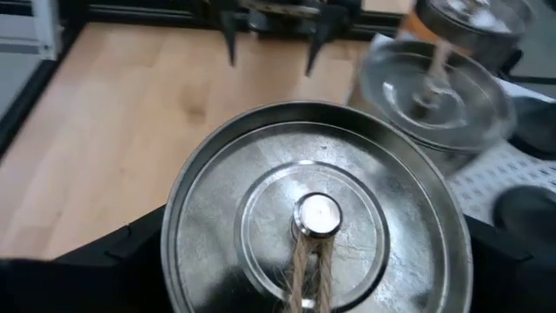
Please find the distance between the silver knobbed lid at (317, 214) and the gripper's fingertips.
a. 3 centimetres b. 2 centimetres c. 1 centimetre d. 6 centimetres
a. 3 centimetres
